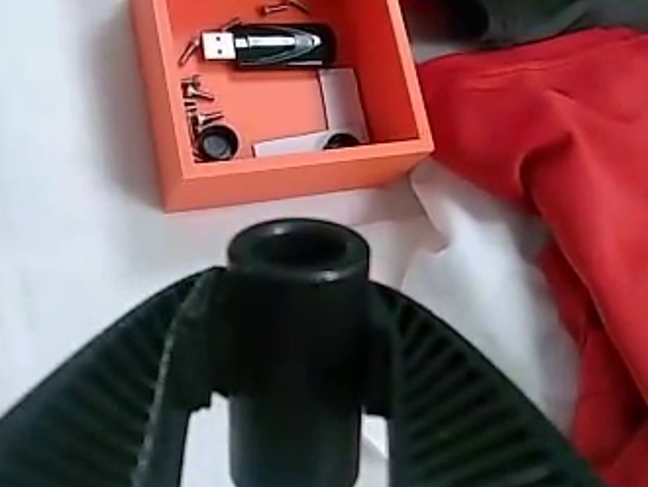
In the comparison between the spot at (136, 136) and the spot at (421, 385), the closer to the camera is the spot at (421, 385).
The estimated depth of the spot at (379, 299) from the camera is 14 cm.
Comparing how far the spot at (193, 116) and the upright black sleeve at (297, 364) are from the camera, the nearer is the upright black sleeve at (297, 364).
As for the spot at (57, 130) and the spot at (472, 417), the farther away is the spot at (57, 130).
